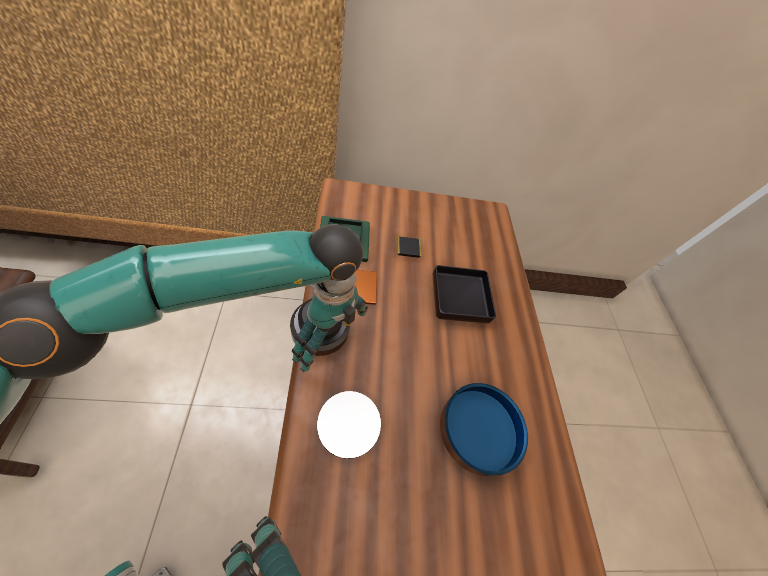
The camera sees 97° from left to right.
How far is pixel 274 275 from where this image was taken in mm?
383

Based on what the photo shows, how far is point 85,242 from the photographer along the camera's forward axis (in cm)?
157.2

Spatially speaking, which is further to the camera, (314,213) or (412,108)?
(314,213)

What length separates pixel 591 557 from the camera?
55.3cm

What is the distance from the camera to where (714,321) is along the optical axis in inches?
67.39

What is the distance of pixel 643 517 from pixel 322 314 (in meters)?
1.629

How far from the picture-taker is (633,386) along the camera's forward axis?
1652 mm

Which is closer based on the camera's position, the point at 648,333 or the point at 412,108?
the point at 412,108

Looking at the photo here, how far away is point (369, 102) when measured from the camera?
1.075 metres

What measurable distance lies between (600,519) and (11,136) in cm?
233.4

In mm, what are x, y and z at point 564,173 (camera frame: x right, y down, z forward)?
(684, -434, 1292)

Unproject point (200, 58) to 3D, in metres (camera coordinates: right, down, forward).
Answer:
(-0.432, -0.541, 0.803)

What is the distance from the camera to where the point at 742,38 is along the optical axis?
0.922 metres

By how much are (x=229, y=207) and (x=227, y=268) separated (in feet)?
3.138

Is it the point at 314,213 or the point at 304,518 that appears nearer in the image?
the point at 304,518

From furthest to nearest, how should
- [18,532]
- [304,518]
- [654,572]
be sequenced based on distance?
[654,572]
[18,532]
[304,518]

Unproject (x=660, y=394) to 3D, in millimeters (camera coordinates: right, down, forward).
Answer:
(1340, 516, 1653)

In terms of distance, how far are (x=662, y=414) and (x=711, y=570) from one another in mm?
570

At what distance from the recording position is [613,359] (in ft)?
5.634

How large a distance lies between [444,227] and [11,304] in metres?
0.802

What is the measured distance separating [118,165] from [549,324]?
1.912 m

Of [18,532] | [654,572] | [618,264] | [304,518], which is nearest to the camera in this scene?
[304,518]

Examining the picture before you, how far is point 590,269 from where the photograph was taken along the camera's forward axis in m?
1.798
